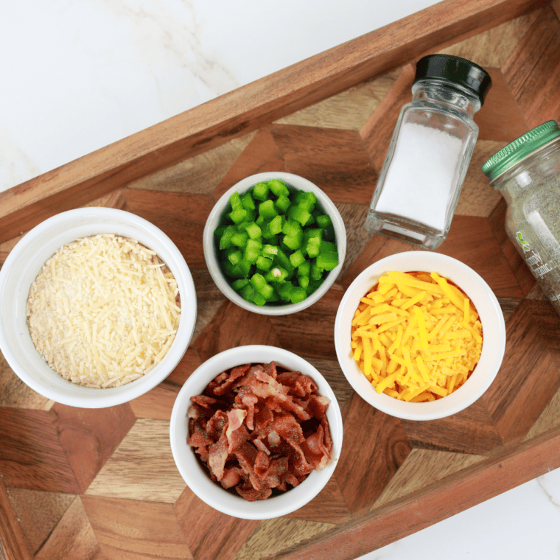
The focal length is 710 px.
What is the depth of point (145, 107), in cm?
44.1
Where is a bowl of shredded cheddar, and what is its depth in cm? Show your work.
Position in the image: (420, 336)
Opposite edges: (342, 301), (498, 370)
Apparent size = √((498 − 342)² + (370 − 301)²) = 171 px
Real size ≈ 9.0 cm
Depth = focal length × real size ÷ apparent size = 710 × 9.0 ÷ 171 = 37.4 cm
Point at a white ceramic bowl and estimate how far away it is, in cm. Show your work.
Position in the image: (197, 469)
Opposite edges: (239, 347), (256, 518)
Apparent size = √((256 − 239)² + (518 − 347)²) = 172 px
Real size ≈ 8.8 cm
Depth = focal length × real size ÷ apparent size = 710 × 8.8 ÷ 172 = 36.3 cm
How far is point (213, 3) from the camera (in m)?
0.44
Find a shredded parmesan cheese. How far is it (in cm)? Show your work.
Position in the image: (103, 310)
Opposite edges: (49, 365), (158, 257)
Apparent size = √((158 − 49)² + (365 − 257)²) = 153 px
Real size ≈ 8.2 cm
Depth = focal length × real size ÷ apparent size = 710 × 8.2 ÷ 153 = 38.1 cm
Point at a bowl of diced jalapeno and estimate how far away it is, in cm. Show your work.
Position in the image: (274, 244)
Opposite edges: (246, 309), (302, 177)
Apparent size = √((302 − 246)² + (309 − 177)²) = 143 px
Real size ≈ 7.6 cm
Depth = focal length × real size ÷ apparent size = 710 × 7.6 ÷ 143 = 37.7 cm
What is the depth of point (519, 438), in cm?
41.1
